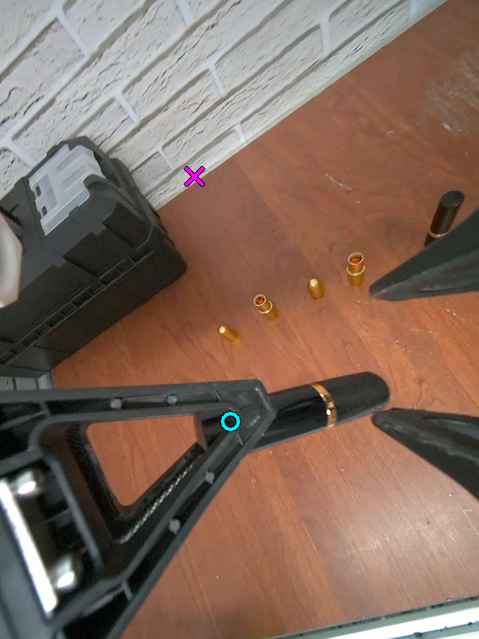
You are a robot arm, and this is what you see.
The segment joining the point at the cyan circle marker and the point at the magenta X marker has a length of 589 mm.
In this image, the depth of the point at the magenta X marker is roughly 583 mm.
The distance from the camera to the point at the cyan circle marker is 96 mm.
